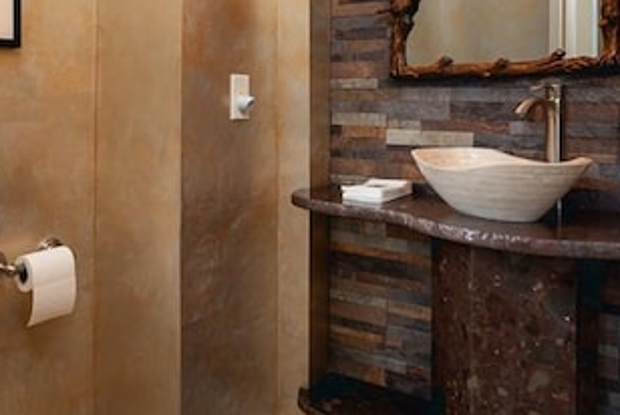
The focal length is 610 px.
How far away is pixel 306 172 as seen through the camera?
1996 millimetres

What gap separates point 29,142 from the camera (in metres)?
1.61

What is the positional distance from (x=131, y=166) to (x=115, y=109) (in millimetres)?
175

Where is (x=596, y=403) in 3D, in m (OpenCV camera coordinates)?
(0.70, 0.47, 1.65)

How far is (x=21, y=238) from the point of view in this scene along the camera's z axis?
1628mm

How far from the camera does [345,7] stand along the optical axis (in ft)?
6.50

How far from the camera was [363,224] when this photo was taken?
2087mm

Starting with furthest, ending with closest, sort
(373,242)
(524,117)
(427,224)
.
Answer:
(373,242), (524,117), (427,224)

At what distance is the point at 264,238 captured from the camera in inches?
79.6

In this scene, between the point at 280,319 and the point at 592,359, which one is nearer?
the point at 592,359

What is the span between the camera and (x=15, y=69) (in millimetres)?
1540

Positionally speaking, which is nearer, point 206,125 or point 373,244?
point 206,125

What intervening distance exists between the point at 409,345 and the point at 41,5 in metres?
1.51

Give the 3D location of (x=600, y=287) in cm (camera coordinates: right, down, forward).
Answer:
(75, 20, 172)

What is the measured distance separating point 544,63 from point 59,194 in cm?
140

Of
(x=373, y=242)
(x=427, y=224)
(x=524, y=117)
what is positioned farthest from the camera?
(x=373, y=242)

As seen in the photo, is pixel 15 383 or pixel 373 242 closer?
pixel 15 383

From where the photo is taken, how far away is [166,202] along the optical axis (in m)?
1.67

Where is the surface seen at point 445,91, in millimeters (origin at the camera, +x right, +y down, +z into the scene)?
(407, -355, 1862)

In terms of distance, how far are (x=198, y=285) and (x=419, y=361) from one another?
2.50 ft

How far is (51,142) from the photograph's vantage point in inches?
65.7

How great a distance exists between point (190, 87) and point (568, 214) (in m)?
1.03

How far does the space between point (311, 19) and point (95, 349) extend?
1.22 meters
